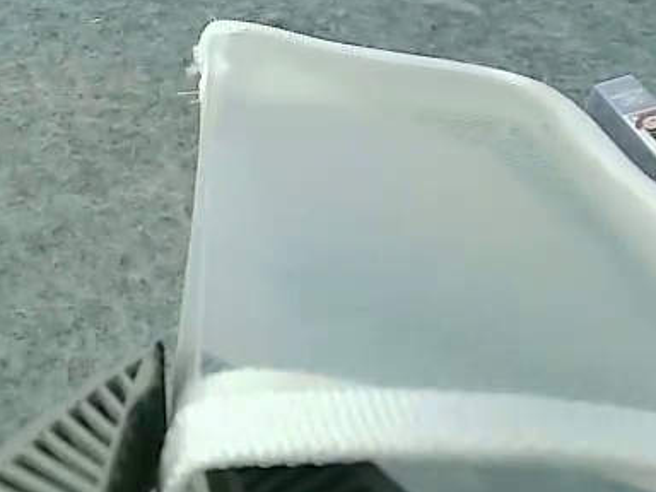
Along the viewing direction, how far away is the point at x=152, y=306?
25.6 centimetres, roughly.
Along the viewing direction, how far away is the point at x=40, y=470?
9.2 centimetres, roughly.
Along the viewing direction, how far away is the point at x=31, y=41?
33.1 centimetres, roughly.
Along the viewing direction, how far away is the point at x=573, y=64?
34.7 centimetres, roughly.
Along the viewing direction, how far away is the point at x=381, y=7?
36.1 centimetres, roughly.
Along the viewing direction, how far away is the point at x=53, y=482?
9.0 centimetres, roughly.
